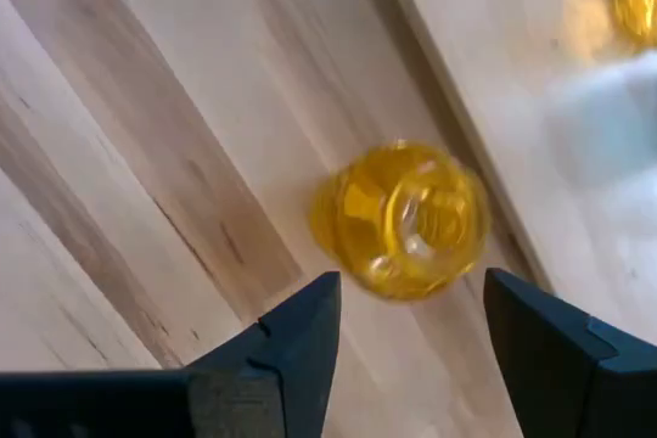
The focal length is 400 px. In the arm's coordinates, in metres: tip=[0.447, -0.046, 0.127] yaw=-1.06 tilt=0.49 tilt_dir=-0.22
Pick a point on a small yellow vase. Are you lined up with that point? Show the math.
Small yellow vase: pixel (403, 219)
Going straight down, the gripper lands at: (356, 265)
Gap right in the image ≈ 0.014 m
Gap up in the image ≈ 0.019 m
Image right, in the arm's axes = (cos(yaw), sin(yaw)) = (cos(-1.06), sin(-1.06)) = (0.489, -0.872)
Image up, in the arm's axes = (-sin(yaw), cos(yaw)) = (0.872, 0.489)
Move = gap right · image right + gap up · image up = 0.014 · (0.489, -0.872) + 0.019 · (0.872, 0.489) = (0.023, -0.003) m
Goal = tip + move = (0.447, -0.046) + (0.023, -0.003) = (0.470, -0.049) m
Distance to move = √(0.023² + (-0.003)²) = 0.023 m
Lined up (within 0.02 m)? 0.023 ≥ 0.02, so no
